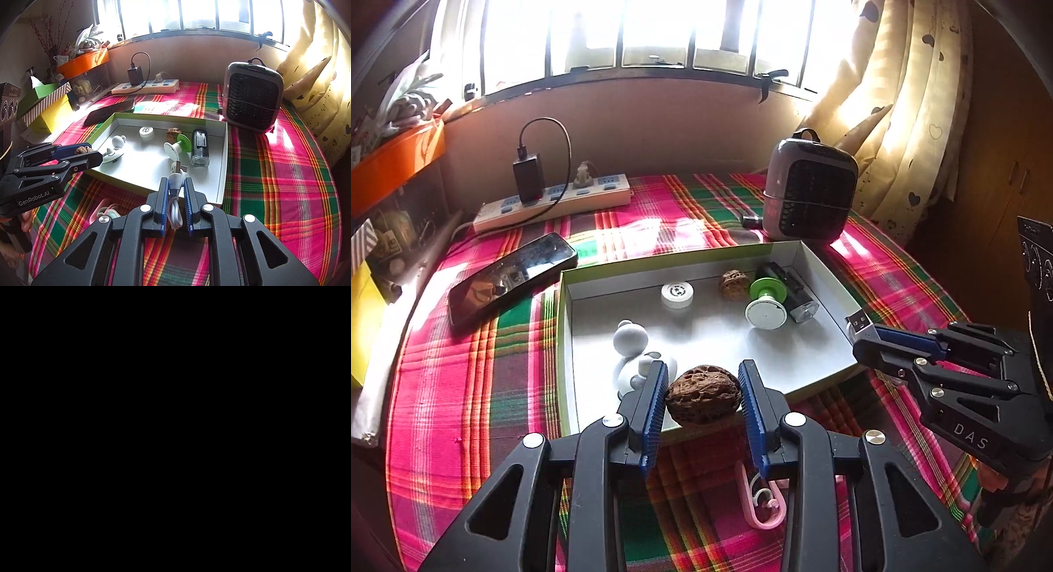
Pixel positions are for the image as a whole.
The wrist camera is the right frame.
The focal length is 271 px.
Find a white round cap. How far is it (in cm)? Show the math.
Pixel: (677, 296)
Endpoints: (661, 296), (692, 296)
Size in the image = 692 − 661 = 31 px
Actual size ≈ 2.6 cm
Distance from the camera = focal length × actual size ÷ size in the image = 271 × 2.6 ÷ 31 = 22.7 cm
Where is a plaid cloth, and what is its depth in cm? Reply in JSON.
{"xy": [482, 374], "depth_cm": 16.4}
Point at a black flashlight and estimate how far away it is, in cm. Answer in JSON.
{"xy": [794, 292], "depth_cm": 23.3}
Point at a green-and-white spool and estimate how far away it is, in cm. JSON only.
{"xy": [765, 304], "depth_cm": 20.7}
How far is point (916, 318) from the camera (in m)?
0.260
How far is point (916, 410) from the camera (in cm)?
17.4
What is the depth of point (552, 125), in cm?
37.4
